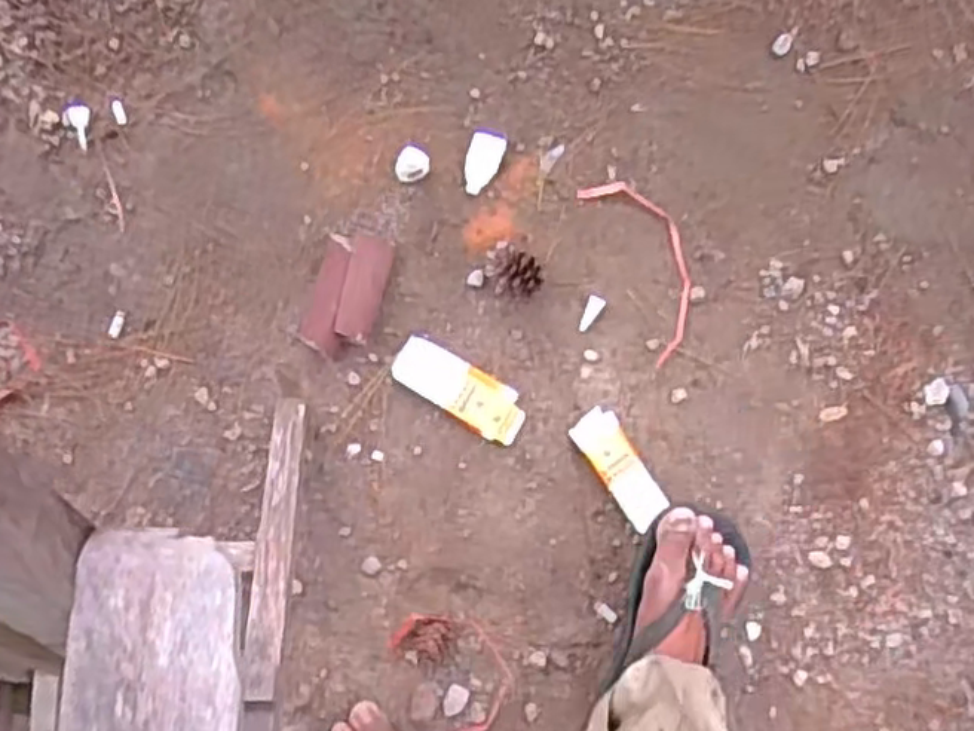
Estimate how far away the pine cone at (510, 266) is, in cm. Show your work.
Endpoints: (484, 269), (543, 269)
Real size ~ 5.7 cm
Apparent size = 543 - 484 = 59 px
Focal length ~ 970 px
Distance from the camera = focal length * real size / apparent size = 970 * 5.7 / 59 = 93.7 cm
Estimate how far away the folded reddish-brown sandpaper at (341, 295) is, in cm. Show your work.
Endpoints: (368, 234), (326, 357)
Real size ~ 12.4 cm
Apparent size = sqrt((368 - 326)**2 + (357 - 234)**2) = 130 px
Distance from the camera = focal length * real size / apparent size = 970 * 12.4 / 130 = 92.5 cm
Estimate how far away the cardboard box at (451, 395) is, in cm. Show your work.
Endpoints: (395, 354), (521, 427)
Real size ~ 14.1 cm
Apparent size = sqrt((521 - 395)**2 + (427 - 354)**2) = 146 px
Distance from the camera = focal length * real size / apparent size = 970 * 14.1 / 146 = 93.7 cm
